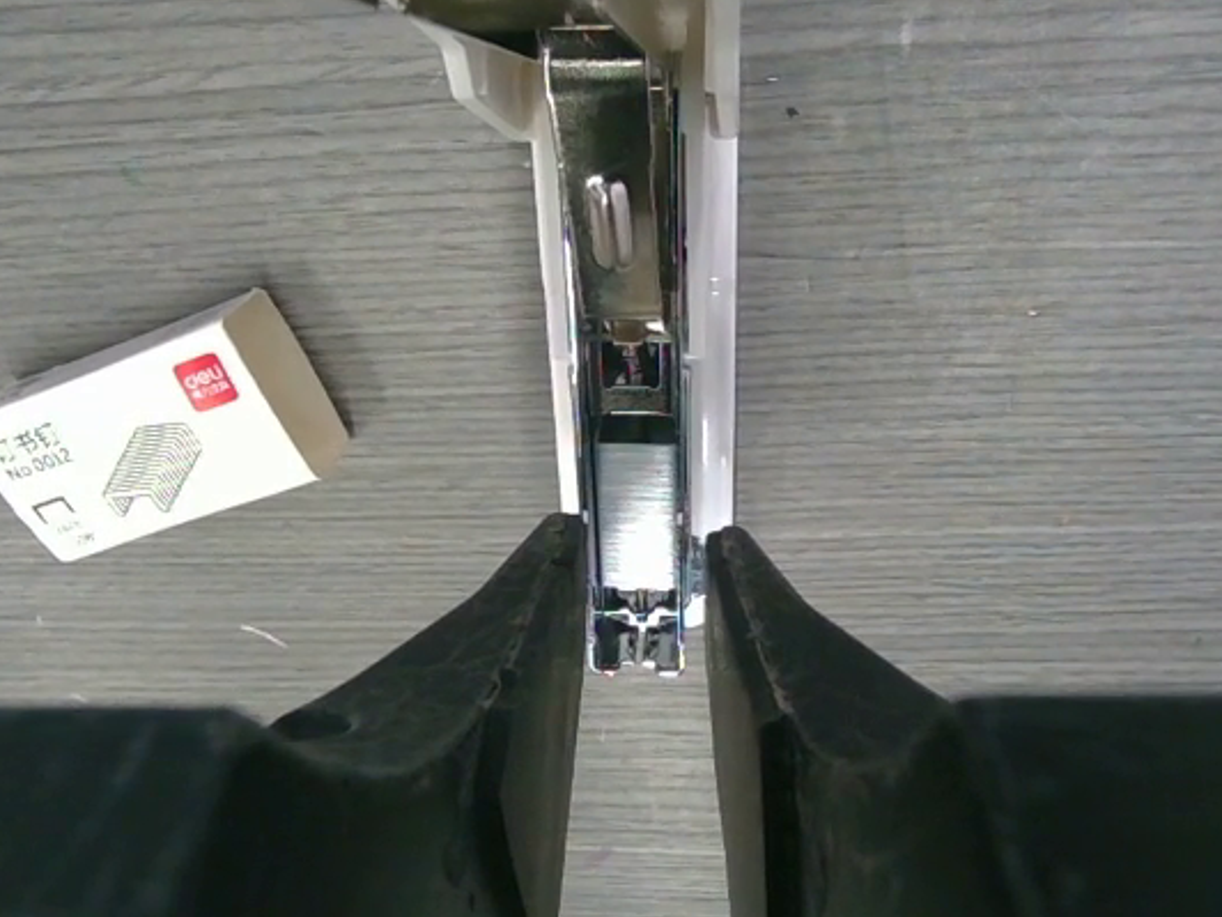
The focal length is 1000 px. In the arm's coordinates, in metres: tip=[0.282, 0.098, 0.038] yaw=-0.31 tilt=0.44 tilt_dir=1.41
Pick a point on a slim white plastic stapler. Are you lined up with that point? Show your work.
Slim white plastic stapler: pixel (614, 251)
Where the gripper would land: (640, 544)
Error right in the image ≈ -0.002 m
Error up in the image ≈ 0.048 m
Image right, in the arm's axes = (cos(yaw), sin(yaw)) = (cos(-0.31), sin(-0.31)) = (0.952, -0.305)
Image up, in the arm's axes = (-sin(yaw), cos(yaw)) = (0.305, 0.952)
Move = error right * image right + error up * image up = -0.002 * (0.952, -0.305) + 0.048 * (0.305, 0.952) = (0.013, 0.046) m
New position = tip + move = (0.282, 0.098) + (0.013, 0.046) = (0.295, 0.144) m
Length of the move = sqrt(0.013^2 + 0.046^2) = 0.048 m
Lined up (within 0.02 m)? 0.048 >= 0.02, so no
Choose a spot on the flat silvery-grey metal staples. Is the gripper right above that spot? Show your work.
Flat silvery-grey metal staples: pixel (632, 492)
Where the gripper would land: (640, 544)
Error right in the image ≈ -0.001 m
Error up in the image ≈ 0.009 m
Image right, in the arm's axes = (cos(yaw), sin(yaw)) = (cos(-0.31), sin(-0.31)) = (0.952, -0.305)
Image up, in the arm's axes = (-sin(yaw), cos(yaw)) = (0.305, 0.952)
Move = error right * image right + error up * image up = -0.001 * (0.952, -0.305) + 0.009 * (0.305, 0.952) = (0.002, 0.009) m
New position = tip + move = (0.282, 0.098) + (0.002, 0.009) = (0.284, 0.107) m
Length of the move = sqrt(0.002^2 + 0.009^2) = 0.009 m
Lined up (within 0.02 m)? 0.009 < 0.02, so yes
